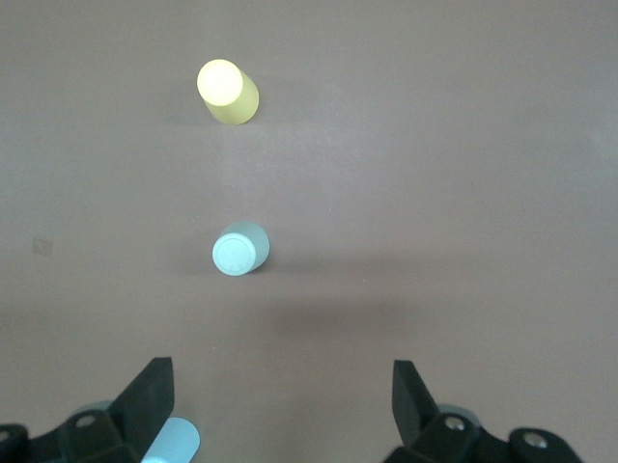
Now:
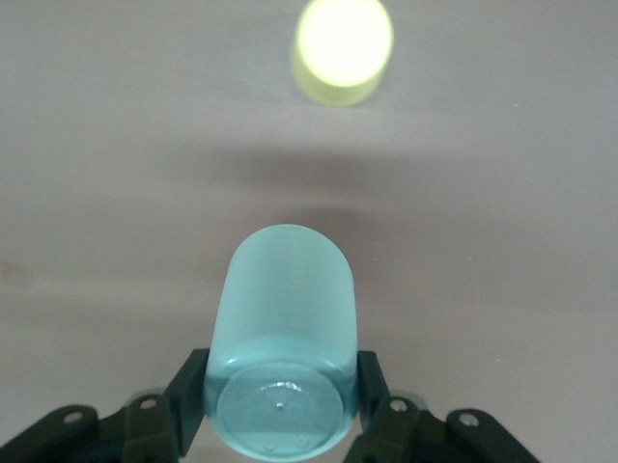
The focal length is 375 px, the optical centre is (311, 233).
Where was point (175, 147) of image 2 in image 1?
[143, 156]
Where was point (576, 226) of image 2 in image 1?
[392, 183]
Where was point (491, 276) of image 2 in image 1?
[346, 220]
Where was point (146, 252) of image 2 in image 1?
[126, 223]
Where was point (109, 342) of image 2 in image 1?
[102, 291]
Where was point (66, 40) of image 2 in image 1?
[81, 101]
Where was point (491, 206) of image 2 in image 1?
[336, 175]
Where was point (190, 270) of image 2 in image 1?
[155, 233]
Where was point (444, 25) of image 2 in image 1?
[289, 75]
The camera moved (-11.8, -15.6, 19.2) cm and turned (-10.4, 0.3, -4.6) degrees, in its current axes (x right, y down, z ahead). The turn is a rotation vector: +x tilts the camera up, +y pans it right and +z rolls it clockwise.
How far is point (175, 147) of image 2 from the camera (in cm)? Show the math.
Match in image 1: (143, 156)
Lens distortion: small
Without the rotation = (143, 156) rotated by (10.4, -0.3, 4.6) degrees = (140, 67)
Shift in y = 67 - 147 = -80 px
Pixels from centre = 67 - 233 = -166 px
Depth = (focal length · move down - pixels from centre · move ahead) / shift = (375 · (-15.6) - (-166) · 19.2) / (-80) = (-5850 - (-3187.2)) / (-80) = -2662.8 / (-80) = 33.3 cm
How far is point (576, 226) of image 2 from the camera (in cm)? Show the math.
Match in image 1: (392, 183)
Lens distortion: small
Without the rotation = (392, 183) rotated by (10.4, -0.3, 4.6) degrees = (400, 118)
Shift in x = 400 - 576 = -176 px
Pixels from centre = 400 - 311 = 89 px
Depth = (focal length · move right - pixels from centre · move ahead) / shift = (375 · (-11.8) - 89 · 19.2) / (-176) = (-4425 - 1708.8) / (-176) = -6133.8 / (-176) = 34.9 cm
